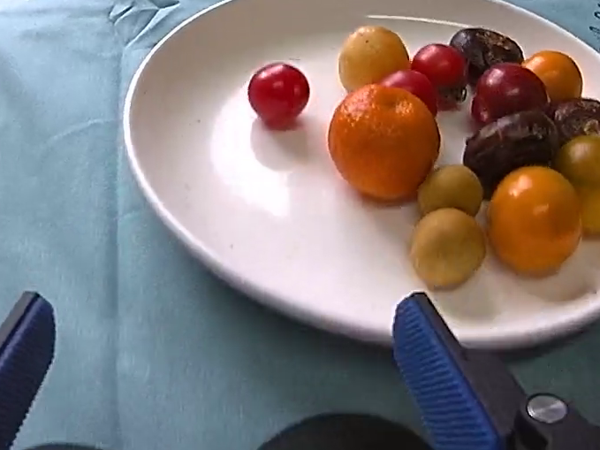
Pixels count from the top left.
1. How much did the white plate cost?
I can't tell the plate's price from a photo.
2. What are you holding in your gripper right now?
I'm not holding anything; there is nothing between my fingers.
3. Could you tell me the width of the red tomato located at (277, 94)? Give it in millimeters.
29 mm
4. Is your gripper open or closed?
Open, with its fingers apart.
